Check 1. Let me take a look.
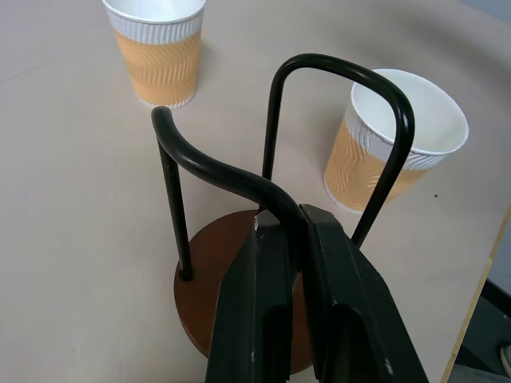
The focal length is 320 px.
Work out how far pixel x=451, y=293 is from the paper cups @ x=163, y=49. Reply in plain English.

The segment joining pixel x=451, y=293 and the paper cups @ x=163, y=49 has a length of 10.6 inches.

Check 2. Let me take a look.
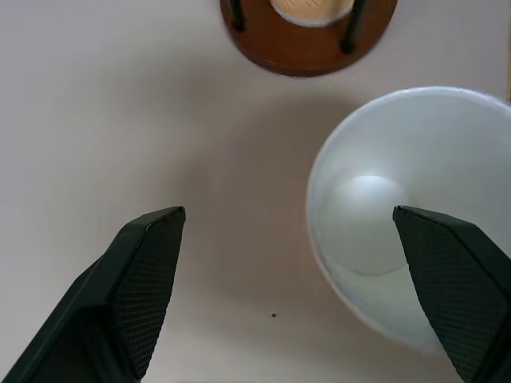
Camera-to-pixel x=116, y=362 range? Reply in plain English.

The estimated depth of pixel x=116, y=362 from the camera is 2.5 inches.

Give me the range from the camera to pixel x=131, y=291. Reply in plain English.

Measured from the camera, pixel x=131, y=291 is 2.5 inches away.

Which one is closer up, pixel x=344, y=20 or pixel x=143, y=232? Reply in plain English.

Between pixel x=344, y=20 and pixel x=143, y=232, the one more in the foreground is pixel x=143, y=232.

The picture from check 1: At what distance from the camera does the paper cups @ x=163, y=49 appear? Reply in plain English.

The estimated depth of the paper cups @ x=163, y=49 from the camera is 9.0 inches.

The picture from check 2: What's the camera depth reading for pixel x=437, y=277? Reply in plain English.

The range from the camera to pixel x=437, y=277 is 3.1 inches.

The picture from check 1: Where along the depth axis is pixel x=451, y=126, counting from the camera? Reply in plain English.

The distance between the camera and pixel x=451, y=126 comes out to 7.8 inches.

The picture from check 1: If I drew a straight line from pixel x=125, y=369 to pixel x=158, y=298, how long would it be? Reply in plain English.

The real-world distance between pixel x=125, y=369 and pixel x=158, y=298 is approximately 1.5 inches.

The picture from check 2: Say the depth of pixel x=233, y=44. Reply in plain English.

Pixel x=233, y=44 sits 8.2 inches from the camera.

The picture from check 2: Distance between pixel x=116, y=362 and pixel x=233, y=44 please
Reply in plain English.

Between pixel x=116, y=362 and pixel x=233, y=44, the distance is 7.8 inches.

